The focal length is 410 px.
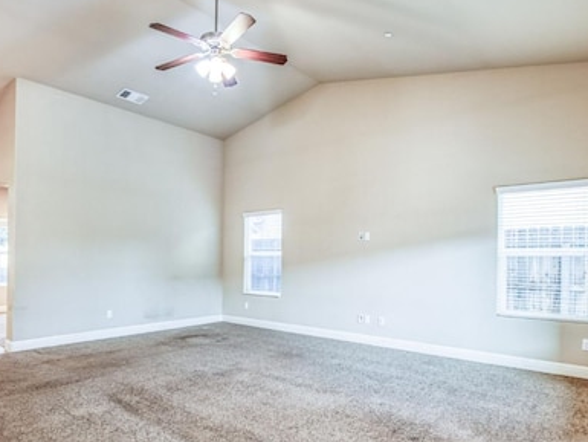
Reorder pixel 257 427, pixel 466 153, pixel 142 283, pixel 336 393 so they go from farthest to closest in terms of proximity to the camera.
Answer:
pixel 142 283, pixel 466 153, pixel 336 393, pixel 257 427

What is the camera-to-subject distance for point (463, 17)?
4.26m

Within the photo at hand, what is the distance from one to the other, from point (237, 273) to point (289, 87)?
135 inches

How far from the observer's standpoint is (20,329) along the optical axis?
5136 millimetres

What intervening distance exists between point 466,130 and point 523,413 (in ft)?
11.3

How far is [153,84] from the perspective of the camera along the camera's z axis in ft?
20.0

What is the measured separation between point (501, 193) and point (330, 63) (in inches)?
112

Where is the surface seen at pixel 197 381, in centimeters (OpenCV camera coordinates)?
(-100, 166, 407)

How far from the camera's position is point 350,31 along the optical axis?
4922mm

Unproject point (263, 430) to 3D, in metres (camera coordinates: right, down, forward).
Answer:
(-0.23, 1.55, 2.91)

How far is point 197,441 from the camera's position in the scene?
2.70 m

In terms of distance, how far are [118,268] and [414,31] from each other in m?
5.19

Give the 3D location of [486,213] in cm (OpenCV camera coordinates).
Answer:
(235, -7, 524)

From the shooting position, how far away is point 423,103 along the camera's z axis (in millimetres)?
5846

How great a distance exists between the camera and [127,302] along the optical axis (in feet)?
21.1

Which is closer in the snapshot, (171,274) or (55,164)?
(55,164)

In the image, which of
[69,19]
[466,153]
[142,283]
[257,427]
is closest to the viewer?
[257,427]

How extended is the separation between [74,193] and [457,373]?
18.4ft

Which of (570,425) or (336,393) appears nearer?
(570,425)

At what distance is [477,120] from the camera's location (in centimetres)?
542

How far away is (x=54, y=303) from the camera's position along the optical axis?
5.52 m

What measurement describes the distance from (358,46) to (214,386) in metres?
4.28
